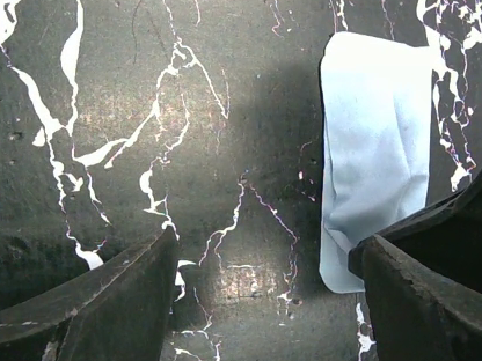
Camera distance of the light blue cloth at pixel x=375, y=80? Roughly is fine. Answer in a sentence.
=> Looking through the camera, the light blue cloth at pixel x=375, y=80 is about 24 centimetres away.
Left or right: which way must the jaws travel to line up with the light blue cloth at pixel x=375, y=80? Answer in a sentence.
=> With the gripper as reference, the light blue cloth at pixel x=375, y=80 sits to the right.
